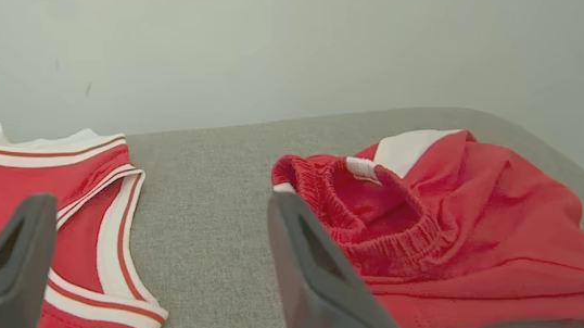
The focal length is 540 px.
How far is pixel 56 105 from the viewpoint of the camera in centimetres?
61.9

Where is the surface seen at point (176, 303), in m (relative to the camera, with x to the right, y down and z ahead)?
(-0.063, 0.077, 0.292)

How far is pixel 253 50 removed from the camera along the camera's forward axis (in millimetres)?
641

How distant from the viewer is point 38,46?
1.903 ft

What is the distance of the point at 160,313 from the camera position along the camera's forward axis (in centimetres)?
27.3

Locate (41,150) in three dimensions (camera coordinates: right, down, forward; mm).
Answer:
(-204, -11, 412)

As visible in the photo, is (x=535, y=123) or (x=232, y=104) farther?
(x=535, y=123)

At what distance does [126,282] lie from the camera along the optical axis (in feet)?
0.959

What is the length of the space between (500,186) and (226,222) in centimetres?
16.7

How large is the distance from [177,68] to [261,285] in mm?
389

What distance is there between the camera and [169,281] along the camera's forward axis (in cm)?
30.4

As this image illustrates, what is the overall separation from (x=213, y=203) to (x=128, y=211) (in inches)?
2.35

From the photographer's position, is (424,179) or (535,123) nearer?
(424,179)

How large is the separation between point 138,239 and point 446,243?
0.590 feet

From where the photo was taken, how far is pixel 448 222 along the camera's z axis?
311 mm

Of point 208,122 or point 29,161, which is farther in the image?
point 208,122

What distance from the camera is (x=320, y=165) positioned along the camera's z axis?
0.363 meters

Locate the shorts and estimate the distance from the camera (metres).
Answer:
[461, 252], 0.305 metres
